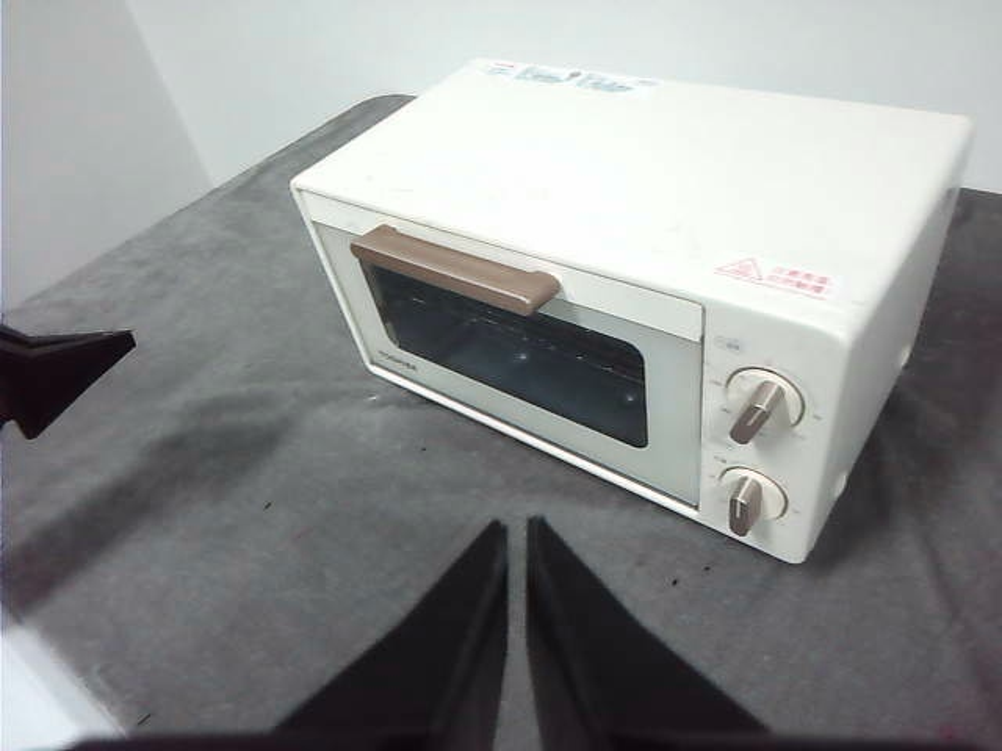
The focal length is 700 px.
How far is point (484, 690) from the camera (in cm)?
9.3
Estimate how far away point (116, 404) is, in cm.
64.3
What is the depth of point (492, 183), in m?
0.419
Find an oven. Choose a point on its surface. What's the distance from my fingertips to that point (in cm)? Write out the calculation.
Where the fingertips would meet: pixel (519, 542), depth ≈ 12.3 cm
Oven: pixel (658, 174), depth ≈ 39.6 cm
Forward = object depth − fingertip depth = 39.6 − 12.3 = 27.3 cm
Right of the fingertips ≈ 8.0 cm
Down from the fingertips ≈ -14.1 cm
Straight-line distance = √(forward² + right² + down²) = √(27.3² + 8.0² + (-14.1)²) = 31.8 cm
